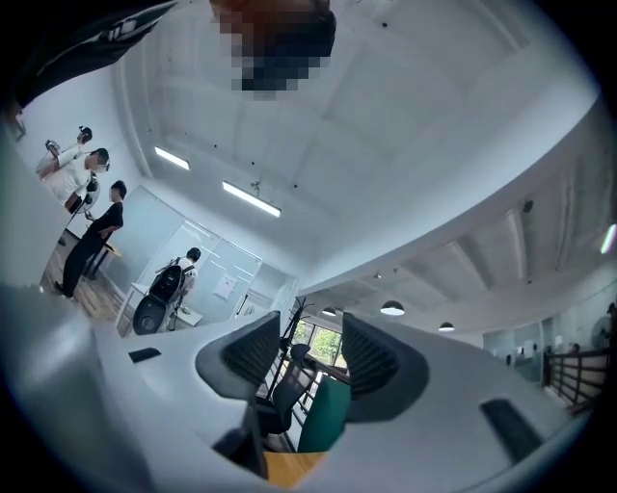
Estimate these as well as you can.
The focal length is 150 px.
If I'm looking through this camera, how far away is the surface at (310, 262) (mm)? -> 3534 millimetres
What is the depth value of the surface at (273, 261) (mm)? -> 3186 millimetres
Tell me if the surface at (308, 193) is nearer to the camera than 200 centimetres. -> no
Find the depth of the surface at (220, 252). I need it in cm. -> 281.1 centimetres
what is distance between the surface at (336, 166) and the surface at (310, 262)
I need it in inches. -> 88.0 inches
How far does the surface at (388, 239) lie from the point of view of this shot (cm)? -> 131.4 centimetres
